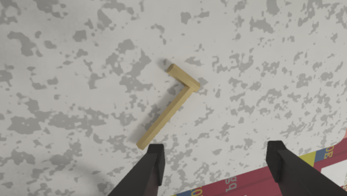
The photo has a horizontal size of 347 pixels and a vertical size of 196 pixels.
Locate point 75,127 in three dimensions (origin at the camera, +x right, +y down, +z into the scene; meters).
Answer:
(-0.073, 0.022, 0.180)

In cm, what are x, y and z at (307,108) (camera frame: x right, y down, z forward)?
(14.5, 1.1, 22.5)

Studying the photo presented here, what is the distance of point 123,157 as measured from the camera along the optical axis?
20.2cm

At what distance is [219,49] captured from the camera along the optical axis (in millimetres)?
176

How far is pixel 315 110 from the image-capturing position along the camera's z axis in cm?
22.9

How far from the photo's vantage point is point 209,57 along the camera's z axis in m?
0.178

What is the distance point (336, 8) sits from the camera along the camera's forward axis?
18.2 cm

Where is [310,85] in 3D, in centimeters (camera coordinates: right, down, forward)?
(14.0, -1.3, 21.3)

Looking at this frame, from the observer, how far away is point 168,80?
0.588 ft

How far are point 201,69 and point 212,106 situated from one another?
37mm

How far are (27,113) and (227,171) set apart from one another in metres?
0.187

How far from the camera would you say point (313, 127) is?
0.240 m

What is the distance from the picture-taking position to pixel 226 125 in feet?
0.693

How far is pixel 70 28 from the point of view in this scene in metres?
0.150

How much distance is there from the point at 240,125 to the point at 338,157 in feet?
0.569
